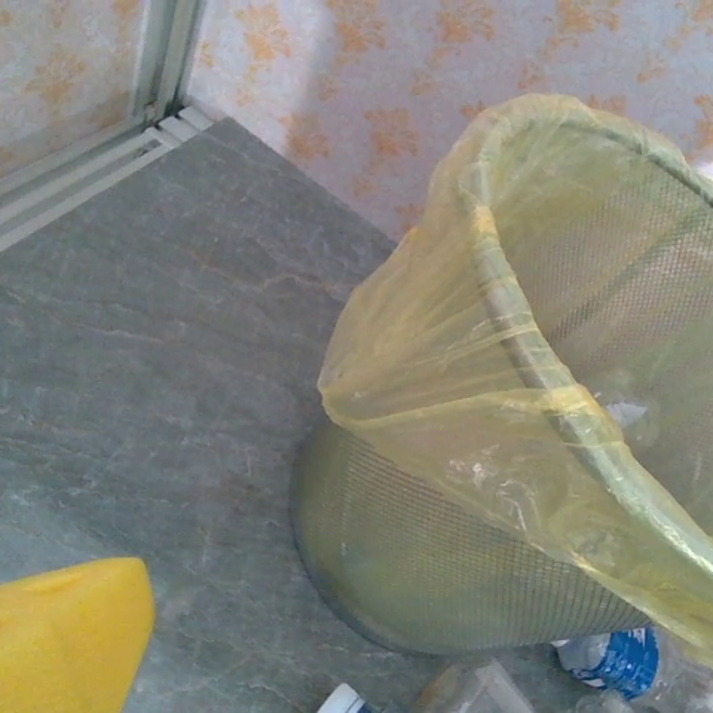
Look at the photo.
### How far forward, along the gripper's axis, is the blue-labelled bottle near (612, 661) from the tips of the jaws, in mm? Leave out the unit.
212

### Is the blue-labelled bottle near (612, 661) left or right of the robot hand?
right

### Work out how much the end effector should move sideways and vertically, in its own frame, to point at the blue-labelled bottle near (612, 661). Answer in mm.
129 to the right and 305 down

